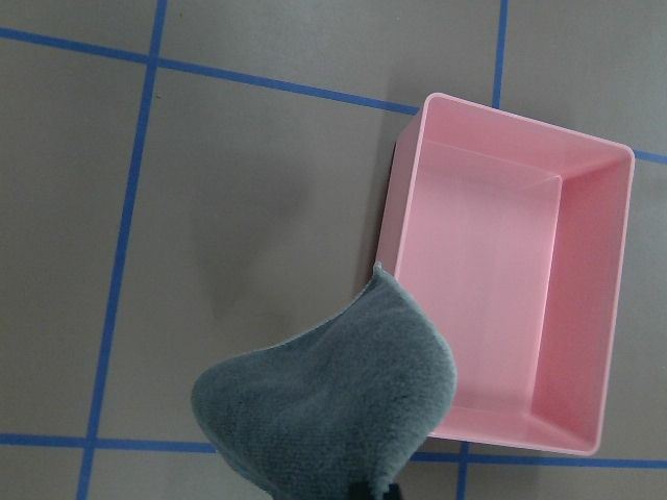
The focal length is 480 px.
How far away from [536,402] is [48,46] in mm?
666

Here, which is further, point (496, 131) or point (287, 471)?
point (496, 131)

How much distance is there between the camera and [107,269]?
48.8cm

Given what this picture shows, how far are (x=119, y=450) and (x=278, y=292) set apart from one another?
222mm

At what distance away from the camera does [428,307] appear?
560 mm

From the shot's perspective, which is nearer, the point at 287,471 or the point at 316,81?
the point at 287,471

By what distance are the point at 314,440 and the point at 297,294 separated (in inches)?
14.01

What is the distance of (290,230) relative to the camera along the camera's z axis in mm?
532

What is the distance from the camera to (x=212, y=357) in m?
0.505

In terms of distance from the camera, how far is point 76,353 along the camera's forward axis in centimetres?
47.7

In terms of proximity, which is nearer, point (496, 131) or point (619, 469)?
point (496, 131)

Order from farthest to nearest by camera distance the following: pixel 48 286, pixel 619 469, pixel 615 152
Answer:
pixel 619 469
pixel 615 152
pixel 48 286

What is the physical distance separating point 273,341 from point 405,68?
354 mm

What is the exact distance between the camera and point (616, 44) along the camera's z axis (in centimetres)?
64.5

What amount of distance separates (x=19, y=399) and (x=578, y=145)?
630mm

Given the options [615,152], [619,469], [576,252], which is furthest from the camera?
[619,469]

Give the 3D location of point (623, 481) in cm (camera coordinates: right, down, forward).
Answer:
(36.3, 29.4, 60.2)

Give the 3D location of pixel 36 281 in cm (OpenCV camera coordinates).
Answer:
(-29.3, 3.3, 47.3)

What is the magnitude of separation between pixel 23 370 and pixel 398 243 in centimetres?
38.3

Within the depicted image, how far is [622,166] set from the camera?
0.526 meters

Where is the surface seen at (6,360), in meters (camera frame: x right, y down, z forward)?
(-0.317, 0.109, 0.463)

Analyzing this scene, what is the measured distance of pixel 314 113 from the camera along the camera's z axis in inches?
21.49

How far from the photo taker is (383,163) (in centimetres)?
56.0
